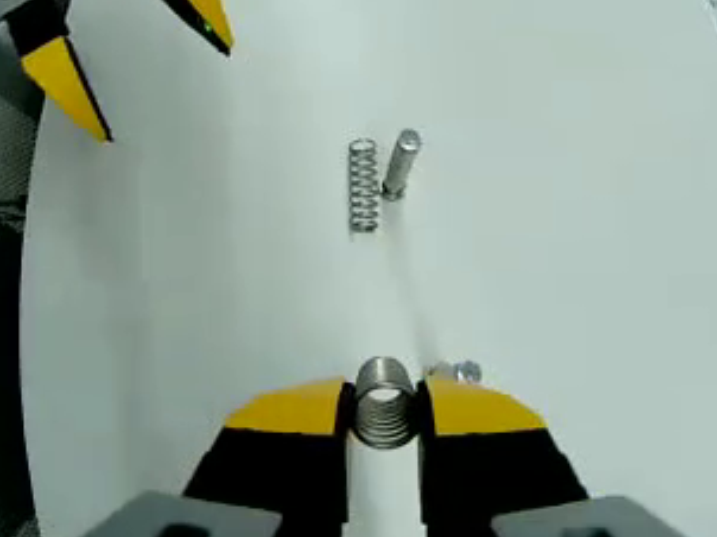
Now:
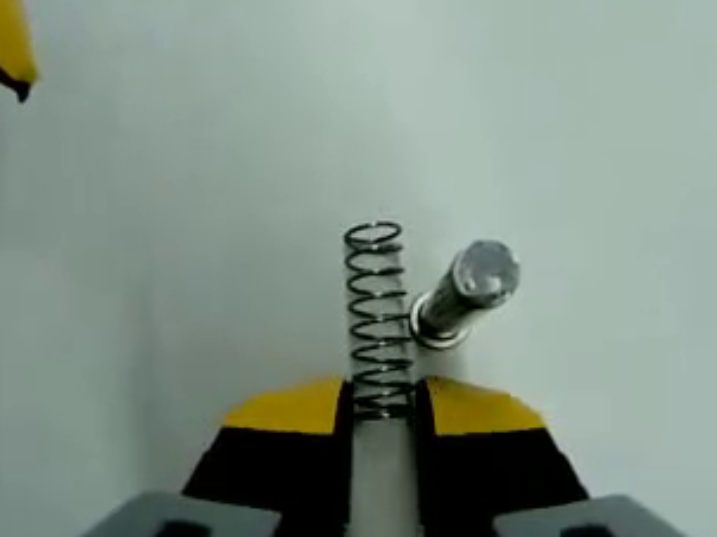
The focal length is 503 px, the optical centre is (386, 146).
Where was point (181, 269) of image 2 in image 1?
[263, 165]
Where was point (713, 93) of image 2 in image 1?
[556, 89]
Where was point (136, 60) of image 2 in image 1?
[226, 58]
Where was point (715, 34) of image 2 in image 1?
[567, 55]
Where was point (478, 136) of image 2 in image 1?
[414, 106]
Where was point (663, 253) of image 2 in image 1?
[512, 169]
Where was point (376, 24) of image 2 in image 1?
[362, 46]
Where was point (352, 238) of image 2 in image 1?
[351, 151]
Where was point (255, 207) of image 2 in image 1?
[302, 136]
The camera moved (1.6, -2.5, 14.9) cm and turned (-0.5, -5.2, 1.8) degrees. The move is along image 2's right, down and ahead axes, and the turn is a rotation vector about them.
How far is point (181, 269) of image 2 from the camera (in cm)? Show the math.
In image 1: (263, 165)
Lens distortion: too large to triangulate
Depth by eye ≈ 13.2 cm
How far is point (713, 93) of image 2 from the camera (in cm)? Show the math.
In image 1: (556, 89)
Lens distortion: too large to triangulate
Depth by eye ≈ 16.8 cm
